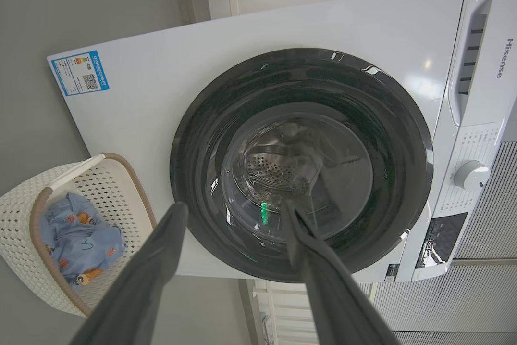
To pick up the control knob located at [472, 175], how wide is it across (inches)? approx. 2.0 in
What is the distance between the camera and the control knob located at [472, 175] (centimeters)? approx. 39.7 cm
